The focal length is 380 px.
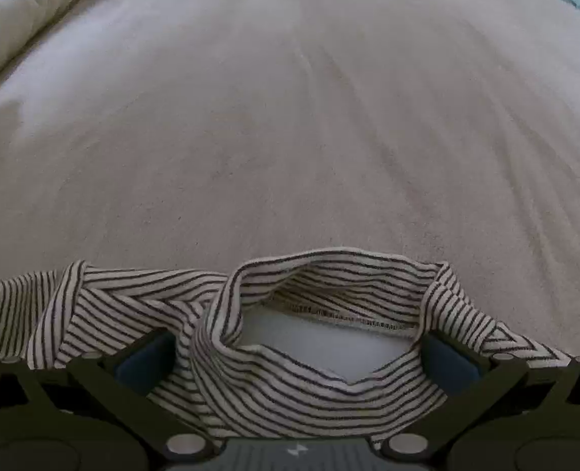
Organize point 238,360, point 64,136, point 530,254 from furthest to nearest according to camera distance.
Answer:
point 64,136 → point 530,254 → point 238,360

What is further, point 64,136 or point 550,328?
point 64,136

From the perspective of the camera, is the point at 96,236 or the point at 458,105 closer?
the point at 96,236

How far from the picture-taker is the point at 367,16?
26.6cm

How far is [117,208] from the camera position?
16.3 cm

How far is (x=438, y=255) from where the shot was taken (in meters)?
0.150

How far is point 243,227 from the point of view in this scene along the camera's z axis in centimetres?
15.7

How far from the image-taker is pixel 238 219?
15.9cm

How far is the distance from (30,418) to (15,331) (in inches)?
3.04

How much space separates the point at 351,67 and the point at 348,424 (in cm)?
20.3

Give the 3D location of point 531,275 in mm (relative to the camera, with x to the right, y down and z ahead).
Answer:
(109, 17, 145)

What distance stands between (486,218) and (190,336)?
0.138 metres

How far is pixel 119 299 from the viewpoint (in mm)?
118

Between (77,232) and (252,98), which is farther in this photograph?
(252,98)

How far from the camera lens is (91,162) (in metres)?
0.179

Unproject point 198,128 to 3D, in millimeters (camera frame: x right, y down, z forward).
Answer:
(-48, -56, 190)

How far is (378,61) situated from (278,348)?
0.644 feet

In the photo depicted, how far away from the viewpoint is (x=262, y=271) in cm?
12.3

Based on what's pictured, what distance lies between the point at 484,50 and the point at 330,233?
225 millimetres

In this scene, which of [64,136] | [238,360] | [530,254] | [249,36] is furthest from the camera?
[249,36]

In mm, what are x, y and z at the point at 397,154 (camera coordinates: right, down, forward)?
(54, -41, 181)

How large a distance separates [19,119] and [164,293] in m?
0.195

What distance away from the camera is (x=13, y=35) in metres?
0.236
